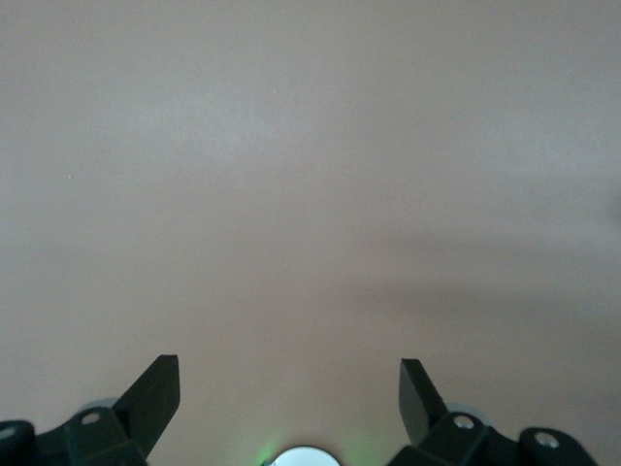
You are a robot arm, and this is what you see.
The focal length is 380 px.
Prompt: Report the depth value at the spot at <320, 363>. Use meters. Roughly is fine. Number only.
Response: 0.68

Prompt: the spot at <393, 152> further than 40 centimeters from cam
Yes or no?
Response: Yes

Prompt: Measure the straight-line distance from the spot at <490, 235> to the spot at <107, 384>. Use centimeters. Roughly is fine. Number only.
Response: 75

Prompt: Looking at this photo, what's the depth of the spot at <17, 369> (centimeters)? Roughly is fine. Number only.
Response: 71

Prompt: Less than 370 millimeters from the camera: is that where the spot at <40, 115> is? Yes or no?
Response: No

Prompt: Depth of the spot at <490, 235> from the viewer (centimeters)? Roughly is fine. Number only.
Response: 63

